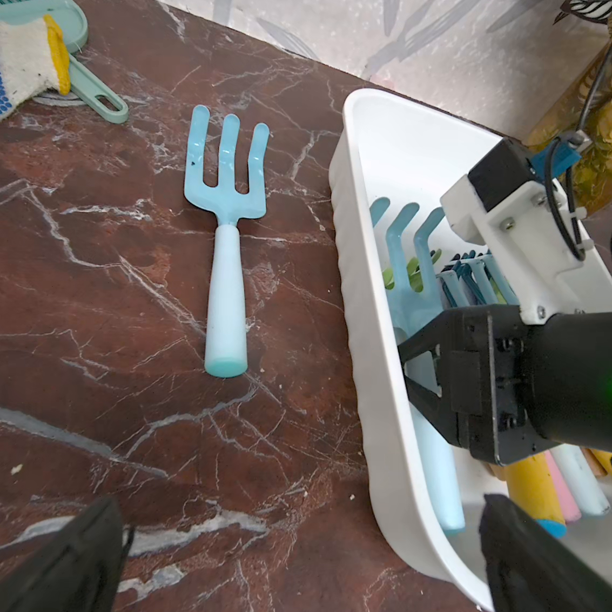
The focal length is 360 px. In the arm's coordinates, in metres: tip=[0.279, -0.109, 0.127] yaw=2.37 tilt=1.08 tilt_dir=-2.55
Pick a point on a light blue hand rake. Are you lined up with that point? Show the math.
Light blue hand rake: at (221, 199)
Where the gripper would land if it went straight down: (217, 536)
Error right in the image: about -0.025 m
Error up in the image: about 0.211 m
Image right, in the arm's axes = (cos(yaw), sin(yaw)) = (cos(2.37), sin(2.37)) = (-0.717, 0.697)
Image up, in the arm's axes = (-sin(yaw), cos(yaw)) = (-0.697, -0.717)
Move = error right * image right + error up * image up = -0.025 * (-0.717, 0.697) + 0.211 * (-0.697, -0.717) = (-0.129, -0.169) m
New position = tip + move = (0.279, -0.109) + (-0.129, -0.169) = (0.150, -0.278) m
Length of the move = sqrt((-0.129)^2 + (-0.169)^2) = 0.213 m
Lined up (within 0.02 m)? 0.213 >= 0.02, so no
